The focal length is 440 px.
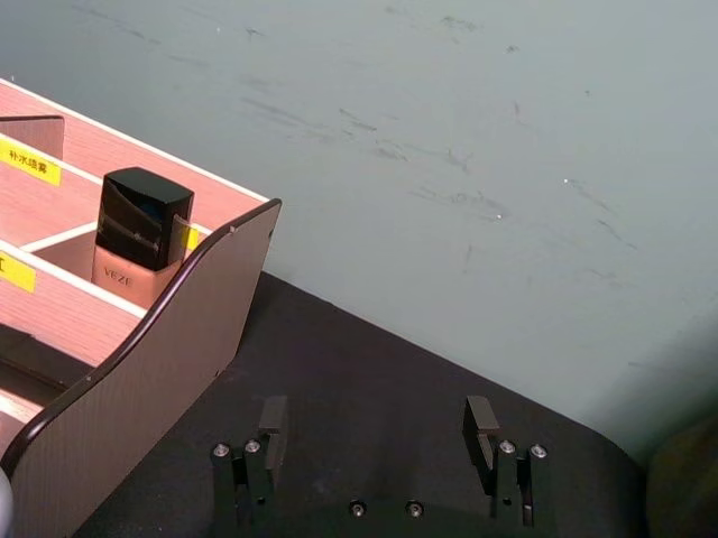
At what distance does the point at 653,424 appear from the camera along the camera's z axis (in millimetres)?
435

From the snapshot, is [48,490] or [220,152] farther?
[220,152]

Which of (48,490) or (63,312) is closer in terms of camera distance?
(48,490)

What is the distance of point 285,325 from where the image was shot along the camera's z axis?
40.2cm

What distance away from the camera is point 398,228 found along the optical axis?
0.436 meters

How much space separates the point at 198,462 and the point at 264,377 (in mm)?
87

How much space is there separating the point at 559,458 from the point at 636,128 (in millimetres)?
285

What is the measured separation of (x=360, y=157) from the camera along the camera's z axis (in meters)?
0.422

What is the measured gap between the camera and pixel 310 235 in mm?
466

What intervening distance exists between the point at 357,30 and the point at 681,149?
0.285 meters

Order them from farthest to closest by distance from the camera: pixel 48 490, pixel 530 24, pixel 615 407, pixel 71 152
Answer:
pixel 615 407, pixel 530 24, pixel 71 152, pixel 48 490

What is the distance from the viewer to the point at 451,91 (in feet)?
1.249

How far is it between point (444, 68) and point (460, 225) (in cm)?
13.9

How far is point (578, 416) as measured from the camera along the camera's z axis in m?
0.454

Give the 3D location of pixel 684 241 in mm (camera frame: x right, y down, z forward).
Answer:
(279, -24, 372)

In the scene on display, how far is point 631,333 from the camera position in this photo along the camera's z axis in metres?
0.411

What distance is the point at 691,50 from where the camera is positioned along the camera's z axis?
1.071 ft

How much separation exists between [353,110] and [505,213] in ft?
0.554

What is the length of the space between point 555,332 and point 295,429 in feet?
0.892

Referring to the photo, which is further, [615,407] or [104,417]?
[615,407]

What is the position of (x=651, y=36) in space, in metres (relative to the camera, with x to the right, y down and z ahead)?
(0.222, -0.176, 0.330)

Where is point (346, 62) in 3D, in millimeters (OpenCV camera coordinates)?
(-9, -187, 395)

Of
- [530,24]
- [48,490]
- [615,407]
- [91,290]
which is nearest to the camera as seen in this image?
[48,490]
